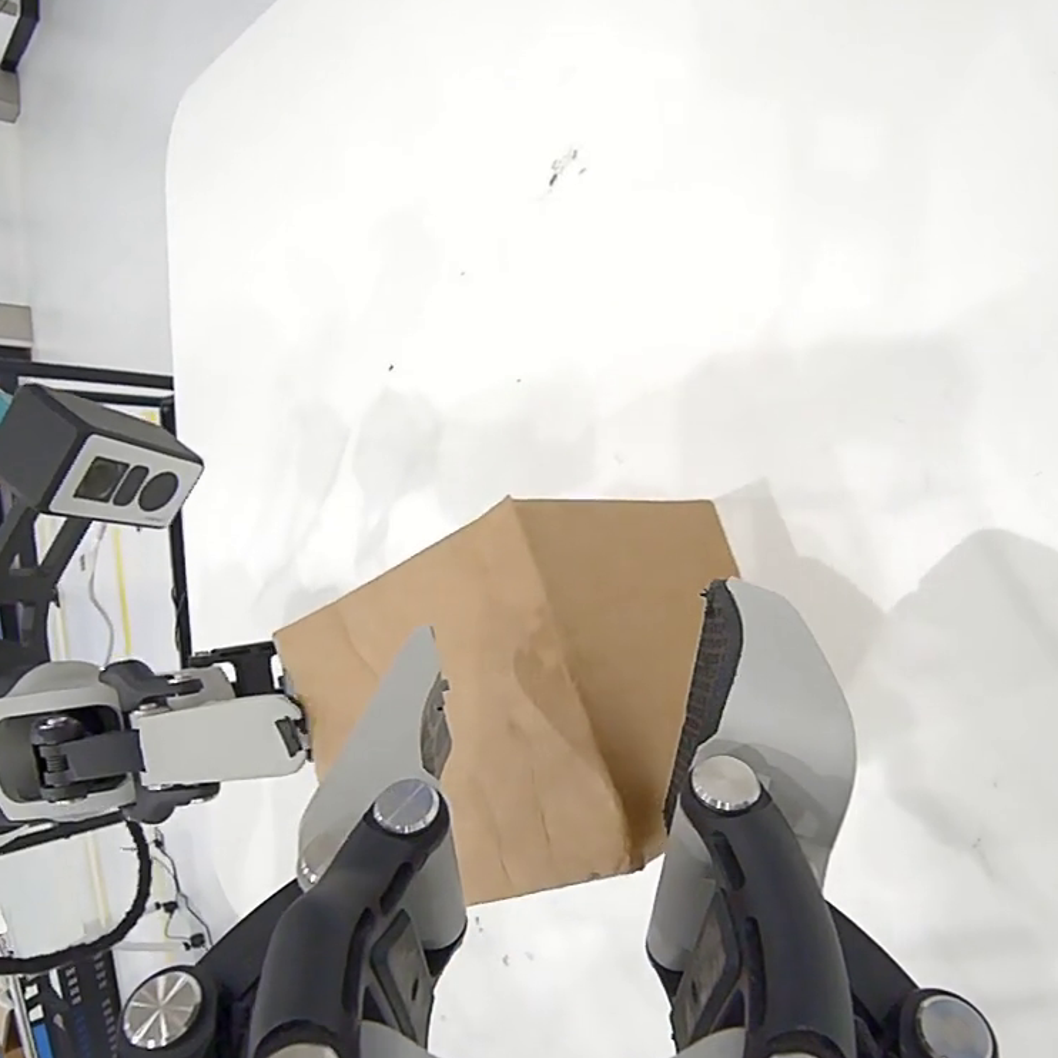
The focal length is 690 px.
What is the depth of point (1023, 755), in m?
0.151
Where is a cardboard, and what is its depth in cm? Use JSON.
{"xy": [565, 615], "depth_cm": 12.5}
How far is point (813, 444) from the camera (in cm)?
17.7
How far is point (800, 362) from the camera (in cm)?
17.7
